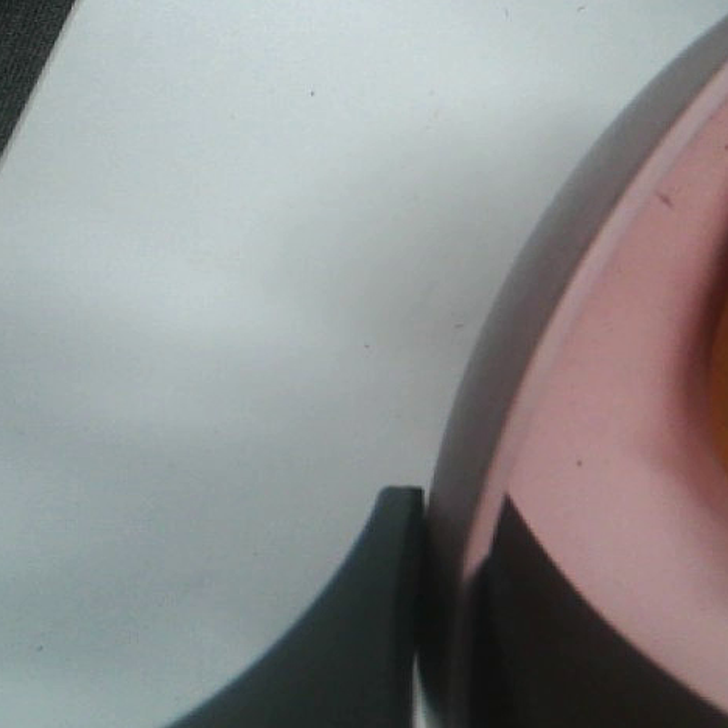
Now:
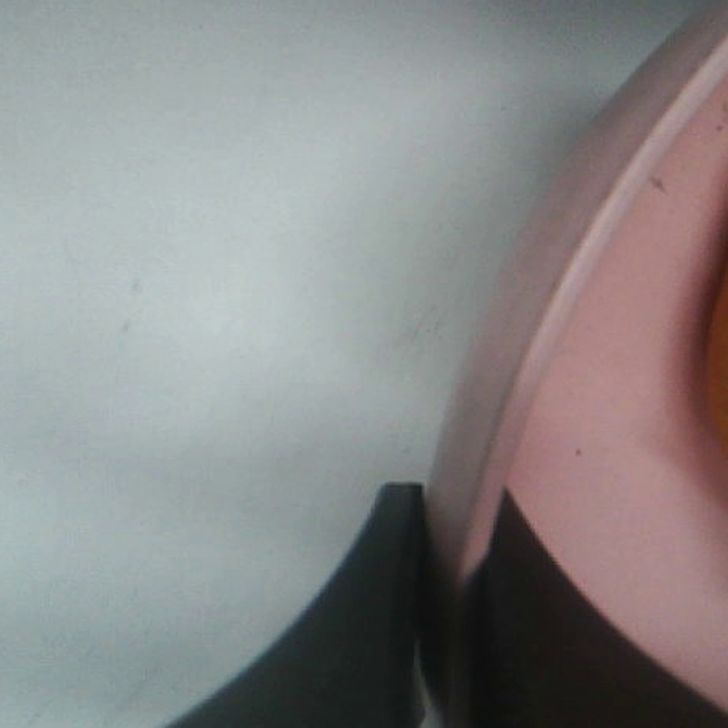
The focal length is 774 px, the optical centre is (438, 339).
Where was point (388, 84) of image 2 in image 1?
out of view
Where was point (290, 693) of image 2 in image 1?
on the gripper
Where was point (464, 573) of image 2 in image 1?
on the gripper
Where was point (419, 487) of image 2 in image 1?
on the gripper
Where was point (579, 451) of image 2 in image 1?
moved
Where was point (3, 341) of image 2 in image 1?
out of view
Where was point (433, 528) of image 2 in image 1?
on the gripper
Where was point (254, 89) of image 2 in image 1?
out of view
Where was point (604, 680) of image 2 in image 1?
on the gripper
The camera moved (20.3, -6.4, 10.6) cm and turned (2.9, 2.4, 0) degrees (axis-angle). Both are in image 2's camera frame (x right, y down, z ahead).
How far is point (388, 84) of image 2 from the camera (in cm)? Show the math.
In image 1: out of view, so can't triangulate
Depth by eye ≈ 20.7 cm
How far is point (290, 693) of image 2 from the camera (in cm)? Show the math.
In image 1: it moves with the camera, so can't triangulate
Depth by eye ≈ 6.6 cm
